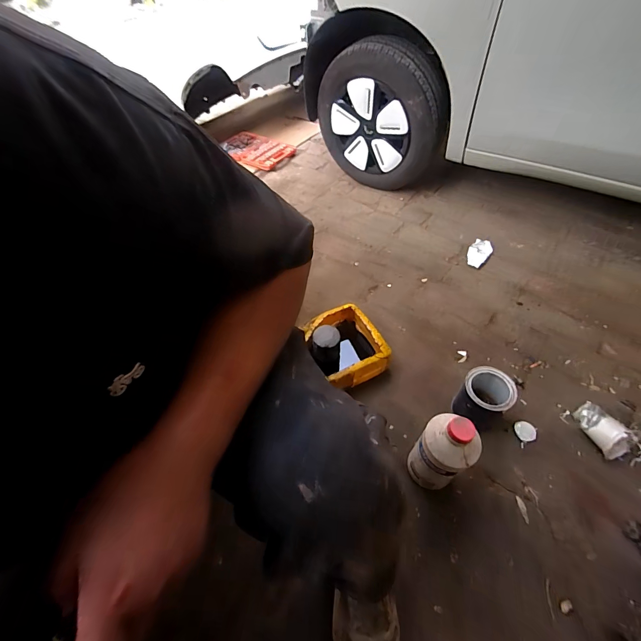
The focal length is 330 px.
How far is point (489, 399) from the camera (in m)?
0.718
